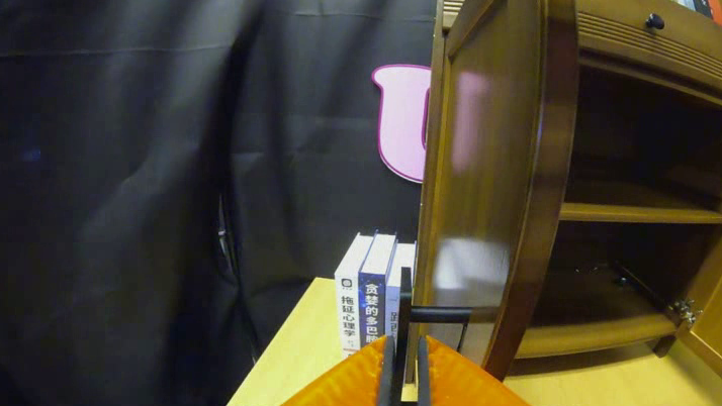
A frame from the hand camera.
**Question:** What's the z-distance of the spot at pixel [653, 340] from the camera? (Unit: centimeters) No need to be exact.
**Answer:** It's about 41 centimeters away.

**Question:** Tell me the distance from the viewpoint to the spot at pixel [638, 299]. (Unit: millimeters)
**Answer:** 519 millimeters from the camera.

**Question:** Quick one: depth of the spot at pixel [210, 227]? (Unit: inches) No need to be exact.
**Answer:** Around 25 inches.

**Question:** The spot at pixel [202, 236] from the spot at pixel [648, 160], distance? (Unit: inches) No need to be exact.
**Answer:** About 39 inches apart.

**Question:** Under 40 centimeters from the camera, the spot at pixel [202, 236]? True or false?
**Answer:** False.

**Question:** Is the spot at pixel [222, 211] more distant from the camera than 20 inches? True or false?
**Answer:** True.

